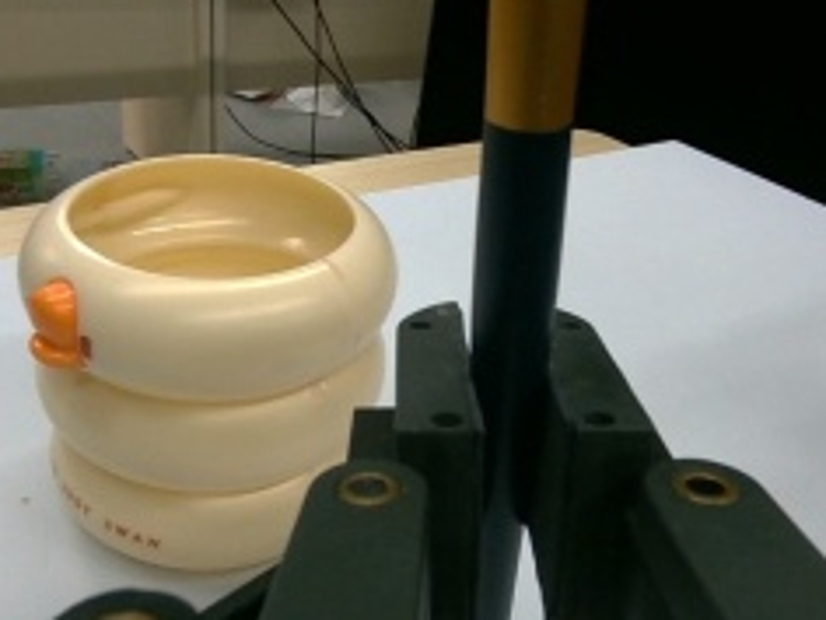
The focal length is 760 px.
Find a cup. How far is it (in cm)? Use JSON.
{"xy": [208, 359], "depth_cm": 18.1}
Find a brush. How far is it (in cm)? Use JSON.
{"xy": [526, 159], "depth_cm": 7.6}
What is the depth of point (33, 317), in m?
0.182
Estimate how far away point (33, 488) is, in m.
0.247
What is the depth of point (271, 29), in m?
1.667
